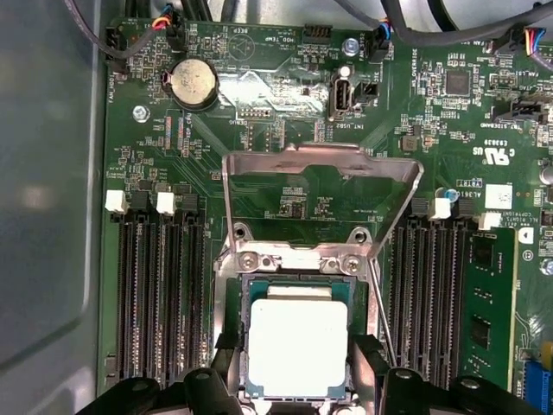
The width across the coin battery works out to 0.02 m.
